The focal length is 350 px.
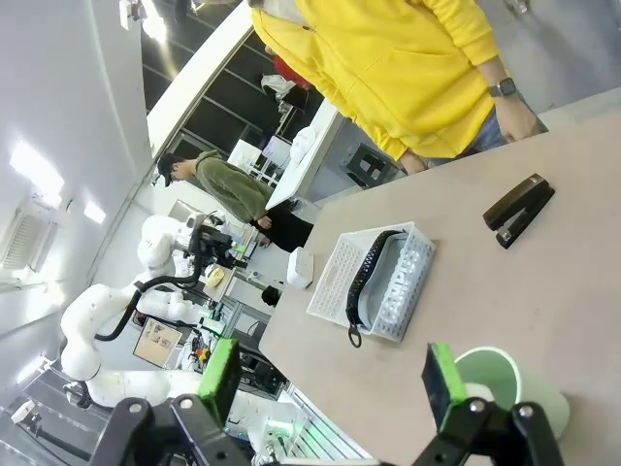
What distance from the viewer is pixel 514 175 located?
1.741 ft

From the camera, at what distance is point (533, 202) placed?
1.415 ft

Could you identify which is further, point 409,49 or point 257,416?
point 257,416

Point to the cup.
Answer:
(504,383)

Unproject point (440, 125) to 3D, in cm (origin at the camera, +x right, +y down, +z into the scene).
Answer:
(30.1, -26.4, 71.9)

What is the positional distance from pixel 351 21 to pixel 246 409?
1094 mm

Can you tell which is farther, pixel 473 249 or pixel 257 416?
pixel 257 416

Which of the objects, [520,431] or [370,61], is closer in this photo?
[520,431]

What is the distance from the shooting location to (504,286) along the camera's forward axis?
0.46 metres

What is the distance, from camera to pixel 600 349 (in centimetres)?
27.2

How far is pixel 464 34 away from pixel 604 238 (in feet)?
1.46

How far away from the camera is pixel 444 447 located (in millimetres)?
77

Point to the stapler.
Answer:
[520, 210]

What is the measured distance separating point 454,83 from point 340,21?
272 mm

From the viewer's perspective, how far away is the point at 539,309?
1.265 ft

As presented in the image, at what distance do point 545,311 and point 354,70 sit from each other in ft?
1.96

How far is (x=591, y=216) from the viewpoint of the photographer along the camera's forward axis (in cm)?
34.6

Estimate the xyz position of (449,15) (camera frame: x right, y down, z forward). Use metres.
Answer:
(0.268, -0.424, 0.519)

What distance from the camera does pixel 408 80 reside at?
0.66 meters
